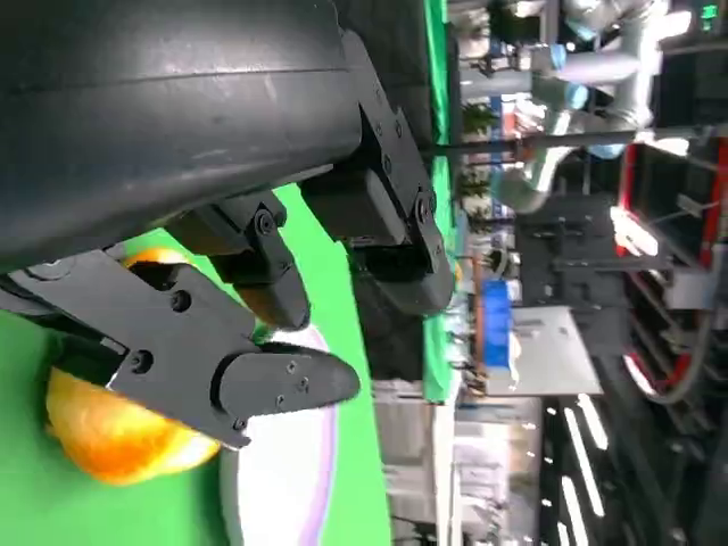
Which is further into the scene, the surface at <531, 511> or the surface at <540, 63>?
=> The surface at <531, 511>.
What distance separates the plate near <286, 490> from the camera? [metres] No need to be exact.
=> ~0.4 m.
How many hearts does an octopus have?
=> An octopus has three hearts.
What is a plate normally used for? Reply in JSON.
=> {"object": "plate", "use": "holding or serving food"}
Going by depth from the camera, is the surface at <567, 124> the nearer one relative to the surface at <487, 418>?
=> Yes.
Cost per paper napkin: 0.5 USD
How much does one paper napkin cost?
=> One paper napkin costs 0.5 USD.
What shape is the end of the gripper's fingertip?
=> The end of the fingertip is rounded.
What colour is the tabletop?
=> The tabletop is bright green.
